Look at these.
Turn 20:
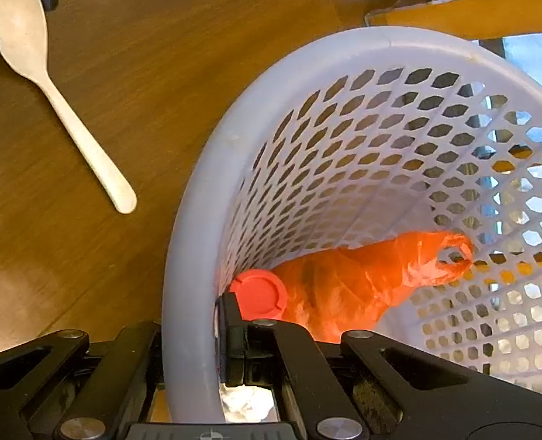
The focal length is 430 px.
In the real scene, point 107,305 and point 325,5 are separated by 0.299 m, point to point.
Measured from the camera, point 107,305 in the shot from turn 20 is 0.181 m away.
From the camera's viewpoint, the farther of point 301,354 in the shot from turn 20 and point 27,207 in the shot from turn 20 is point 27,207 in the shot from turn 20.
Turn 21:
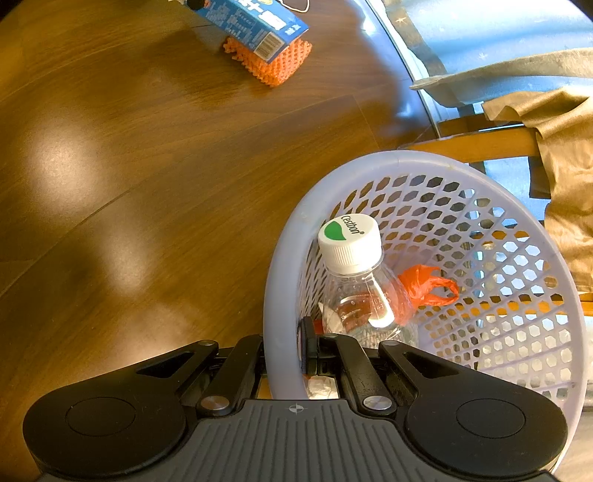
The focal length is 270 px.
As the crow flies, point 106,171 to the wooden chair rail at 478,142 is 0.462 m.
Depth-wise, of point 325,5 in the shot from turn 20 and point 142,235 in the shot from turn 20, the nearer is point 142,235 in the shot from turn 20.
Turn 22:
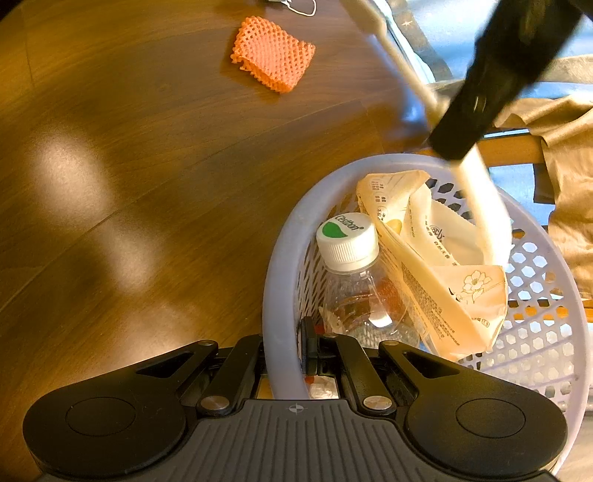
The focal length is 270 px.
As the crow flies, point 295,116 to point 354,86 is 0.144 m.
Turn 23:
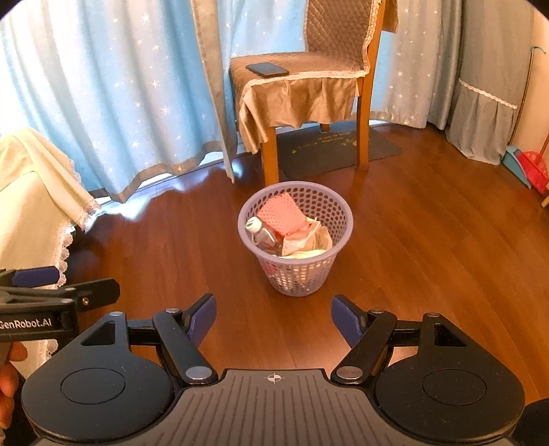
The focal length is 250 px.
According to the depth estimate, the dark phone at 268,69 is 0.589 m from the camera.
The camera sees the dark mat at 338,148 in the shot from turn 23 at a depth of 0.995 m.
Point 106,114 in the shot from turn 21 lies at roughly 0.136 m from the camera.
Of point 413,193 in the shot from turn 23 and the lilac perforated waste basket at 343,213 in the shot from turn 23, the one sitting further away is point 413,193 in the shot from turn 23.
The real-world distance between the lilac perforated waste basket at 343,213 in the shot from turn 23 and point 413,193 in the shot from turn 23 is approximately 0.467 m.
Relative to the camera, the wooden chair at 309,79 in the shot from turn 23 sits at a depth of 0.582 m.
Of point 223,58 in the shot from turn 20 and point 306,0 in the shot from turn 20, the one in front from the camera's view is point 223,58 in the shot from turn 20.
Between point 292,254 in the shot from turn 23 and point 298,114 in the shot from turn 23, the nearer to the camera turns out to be point 292,254 in the shot from turn 23.
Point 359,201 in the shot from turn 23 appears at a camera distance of 0.796 m.
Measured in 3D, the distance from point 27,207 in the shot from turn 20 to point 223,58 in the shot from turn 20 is 0.142 m.
